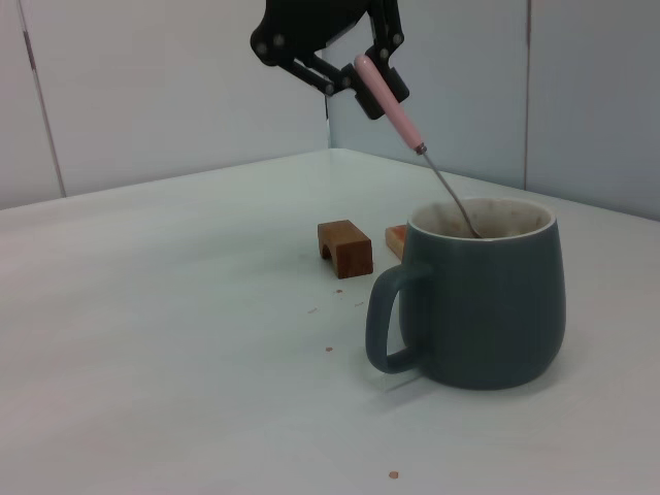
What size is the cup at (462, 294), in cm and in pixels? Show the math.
Actual size: about 10.5 cm
Edge pixels: (371, 294), (564, 294)
Size in pixels = 564 - 371 = 193 px
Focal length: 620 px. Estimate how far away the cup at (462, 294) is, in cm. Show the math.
Distance from the camera = focal length * actual size / size in pixels = 620 * 10.5 / 193 = 33.7 cm
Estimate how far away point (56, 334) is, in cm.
44.6
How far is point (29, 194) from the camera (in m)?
0.821
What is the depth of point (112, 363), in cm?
40.2
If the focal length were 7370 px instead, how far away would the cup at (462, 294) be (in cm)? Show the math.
Distance from the camera = focal length * actual size / size in pixels = 7370 * 10.5 / 193 = 401.0 cm
